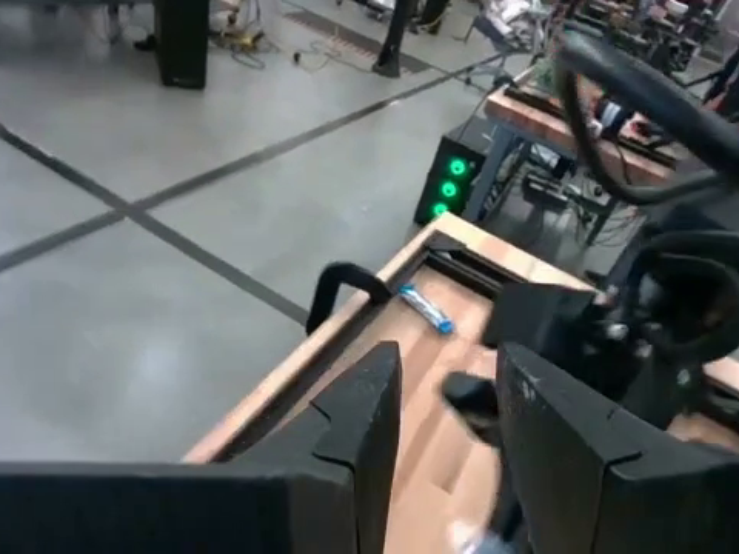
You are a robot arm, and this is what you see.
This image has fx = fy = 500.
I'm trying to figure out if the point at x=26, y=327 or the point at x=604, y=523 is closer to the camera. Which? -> the point at x=604, y=523
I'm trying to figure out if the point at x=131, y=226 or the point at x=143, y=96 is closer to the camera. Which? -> the point at x=131, y=226
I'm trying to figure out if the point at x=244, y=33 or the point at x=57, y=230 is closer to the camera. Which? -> the point at x=57, y=230
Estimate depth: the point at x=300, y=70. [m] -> 3.94m
